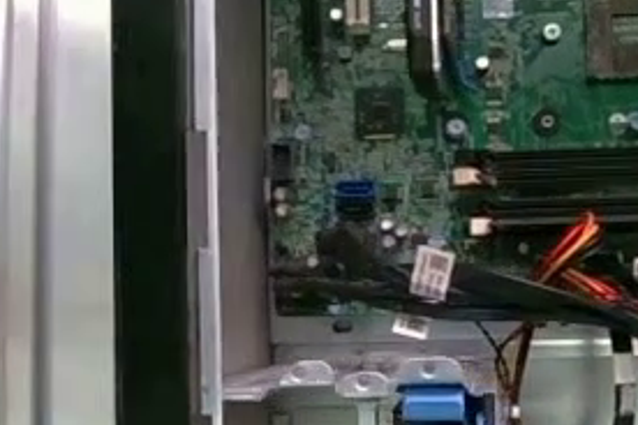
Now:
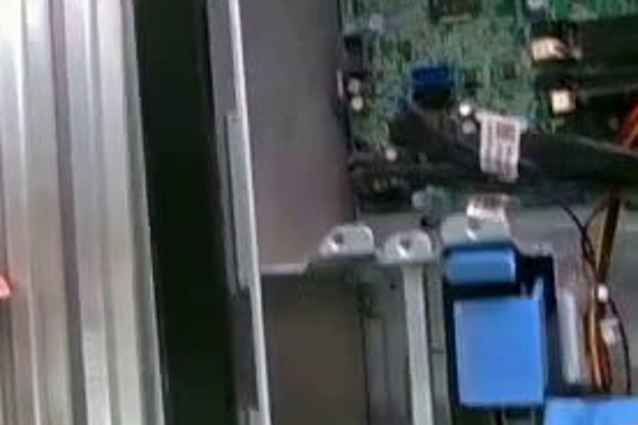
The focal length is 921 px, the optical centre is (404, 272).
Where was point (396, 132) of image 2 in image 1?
[322, 245]
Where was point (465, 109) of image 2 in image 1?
[387, 224]
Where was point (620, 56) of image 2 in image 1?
[532, 188]
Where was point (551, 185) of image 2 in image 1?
[472, 310]
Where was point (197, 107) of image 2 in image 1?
[173, 241]
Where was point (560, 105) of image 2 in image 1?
[478, 229]
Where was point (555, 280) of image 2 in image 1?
[494, 415]
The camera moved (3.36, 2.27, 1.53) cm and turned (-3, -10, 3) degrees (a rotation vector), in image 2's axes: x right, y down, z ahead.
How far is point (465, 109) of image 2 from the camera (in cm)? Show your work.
Match in image 1: (387, 224)
Lens distortion: small
Without the rotation = (387, 224) rotated by (3, 10, -3) degrees = (545, 171)
Shift in x = 545 - 465 = 80 px
Pixels from centre = 545 - 404 = 141 px
Depth = (focal length * move right - pixels from centre * move ahead) / shift = (921 * 3.36 - 141 * 1.53) / 80 = (3094.56 - 215.73) / 80 = 2878.83 / 80 = 36.0 cm
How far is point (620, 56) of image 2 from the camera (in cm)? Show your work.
Match in image 1: (532, 188)
Lens distortion: small
Without the rotation = (532, 188) rotated by (3, 10, -3) degrees = (697, 123)
Shift in x = 697 - 620 = 77 px
Pixels from centre = 697 - 404 = 293 px
Depth = (focal length * move right - pixels from centre * move ahead) / shift = (921 * 3.36 - 293 * 1.53) / 77 = (3094.56 - 448.29) / 77 = 2646.27 / 77 = 34.4 cm
